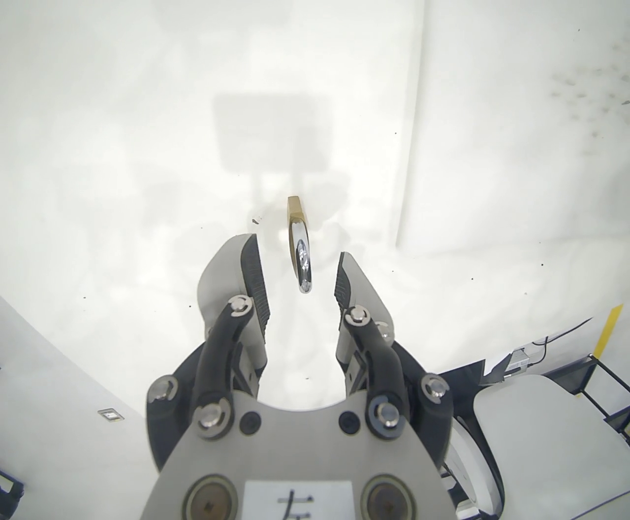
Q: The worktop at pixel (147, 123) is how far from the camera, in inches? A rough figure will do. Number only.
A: 5
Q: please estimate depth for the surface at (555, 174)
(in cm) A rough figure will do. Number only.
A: 16
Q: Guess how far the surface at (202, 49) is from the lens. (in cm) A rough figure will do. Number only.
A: 11
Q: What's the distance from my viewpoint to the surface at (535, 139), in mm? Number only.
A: 145
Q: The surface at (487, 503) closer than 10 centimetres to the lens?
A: no
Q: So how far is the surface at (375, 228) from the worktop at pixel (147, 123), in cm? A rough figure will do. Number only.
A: 16
